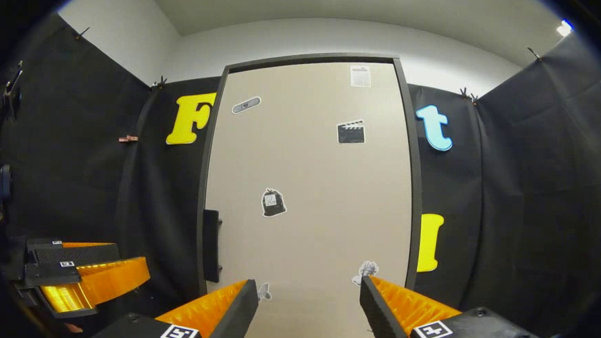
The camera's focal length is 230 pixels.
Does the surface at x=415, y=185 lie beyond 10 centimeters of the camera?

Yes.

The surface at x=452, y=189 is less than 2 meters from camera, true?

Yes.

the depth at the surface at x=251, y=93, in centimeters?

Roughly 40.7 centimeters.

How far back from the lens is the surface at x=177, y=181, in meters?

The depth is 0.867 meters.

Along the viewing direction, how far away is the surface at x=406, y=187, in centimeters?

About 28.4 centimeters.

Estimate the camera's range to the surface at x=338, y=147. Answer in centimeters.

I'd estimate 33.4 centimeters.

